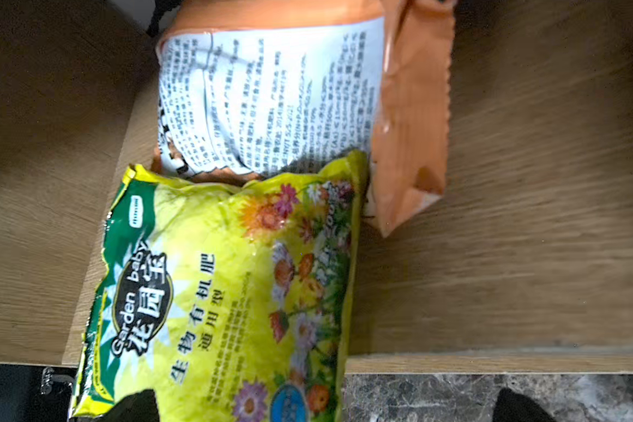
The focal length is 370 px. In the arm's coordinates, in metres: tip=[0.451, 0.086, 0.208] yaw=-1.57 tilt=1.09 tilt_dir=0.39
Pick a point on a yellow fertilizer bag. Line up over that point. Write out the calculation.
Yellow fertilizer bag: at (231, 304)
Spot straight below the gripper: (366, 409)
Offset right in the picture ≈ -0.032 m
Offset up in the picture ≈ 0.029 m
Picture right, in the arm's axes = (cos(yaw), sin(yaw)) = (cos(-1.57), sin(-1.57)) = (0.001, -1.000)
Picture up, in the arm's axes = (-sin(yaw), cos(yaw)) = (1.000, 0.001)
Move = offset right · picture right + offset up · picture up = -0.032 · (0.001, -1.000) + 0.029 · (1.000, 0.001) = (0.029, 0.032) m
Target = tip + move = (0.451, 0.086) + (0.029, 0.032) = (0.480, 0.118) m
Length of the move = √(0.029² + 0.032²) = 0.043 m
Lined up before moving (within 0.02 m)? 0.043 ≥ 0.02, so no
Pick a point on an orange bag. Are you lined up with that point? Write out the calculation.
Orange bag: at (311, 61)
Spot straight below the gripper: (366, 409)
Offset right in the picture ≈ 0.007 m, ignoring height (the point only appears left of the landing spot because of the viewpoint)
Offset up in the picture ≈ 0.100 m
Picture right, in the arm's axes = (cos(yaw), sin(yaw)) = (cos(-1.57), sin(-1.57)) = (0.001, -1.000)
Picture up, in the arm's axes = (-sin(yaw), cos(yaw)) = (1.000, 0.001)
Move = offset right · picture right + offset up · picture up = 0.007 · (0.001, -1.000) + 0.100 · (1.000, 0.001) = (0.100, -0.007) m
Target = tip + move = (0.451, 0.086) + (0.100, -0.007) = (0.551, 0.079) m
Length of the move = √(0.100² + (-0.007)²) = 0.100 m
Lined up (within 0.02 m)? 0.100 ≥ 0.02, so no
